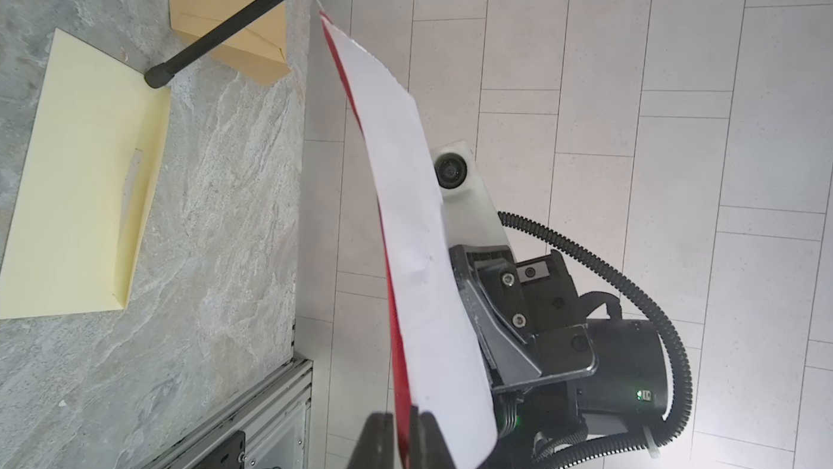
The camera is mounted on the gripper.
What's the horizontal offset of the paper located at (96, 145) from the tool tip in this view? Answer: left 27.8 cm
Report the distance the paper located at (96, 145) lies ahead of the fingertips along the gripper's heading. Answer: 28.2 cm
